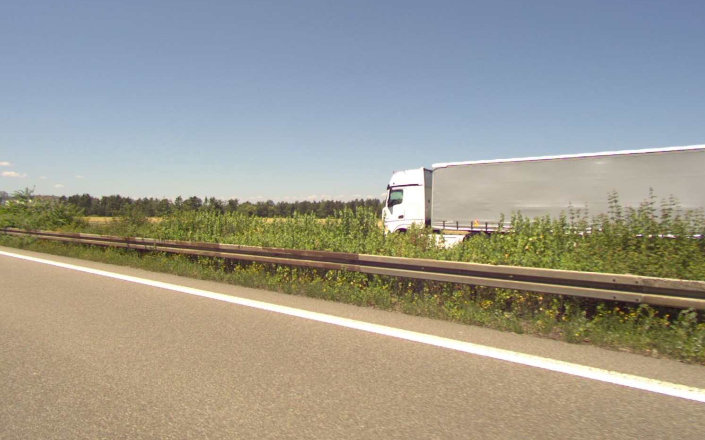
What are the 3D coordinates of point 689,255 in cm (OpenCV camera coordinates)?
(396, 41, 569)

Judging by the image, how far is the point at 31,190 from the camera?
24295 millimetres

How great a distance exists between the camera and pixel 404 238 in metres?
9.15

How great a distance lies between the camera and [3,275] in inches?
424

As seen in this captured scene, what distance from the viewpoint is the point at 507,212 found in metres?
7.81

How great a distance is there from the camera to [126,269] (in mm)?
11761

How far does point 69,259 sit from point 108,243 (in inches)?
51.5

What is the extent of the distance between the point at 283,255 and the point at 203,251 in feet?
8.81

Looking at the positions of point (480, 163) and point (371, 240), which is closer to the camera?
point (371, 240)

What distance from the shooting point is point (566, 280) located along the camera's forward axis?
18.9ft

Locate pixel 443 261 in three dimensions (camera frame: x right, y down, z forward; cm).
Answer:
(140, 62, 737)

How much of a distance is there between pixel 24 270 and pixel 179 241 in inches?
162

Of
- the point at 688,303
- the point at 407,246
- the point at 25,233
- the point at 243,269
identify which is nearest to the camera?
the point at 688,303

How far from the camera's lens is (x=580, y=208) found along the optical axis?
7.90 m

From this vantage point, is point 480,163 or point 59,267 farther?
point 480,163

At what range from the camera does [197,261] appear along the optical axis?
1177cm

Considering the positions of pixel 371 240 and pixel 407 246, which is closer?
pixel 407 246

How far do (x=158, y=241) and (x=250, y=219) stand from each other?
2.45 m

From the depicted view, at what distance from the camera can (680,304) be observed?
16.7ft

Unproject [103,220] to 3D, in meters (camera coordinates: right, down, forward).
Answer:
(-8.62, -0.01, 16.13)

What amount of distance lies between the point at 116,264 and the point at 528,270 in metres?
10.7

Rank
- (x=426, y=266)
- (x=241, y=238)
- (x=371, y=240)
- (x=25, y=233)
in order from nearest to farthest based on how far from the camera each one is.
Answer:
(x=426, y=266), (x=371, y=240), (x=241, y=238), (x=25, y=233)

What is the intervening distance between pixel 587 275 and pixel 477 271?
1402 mm
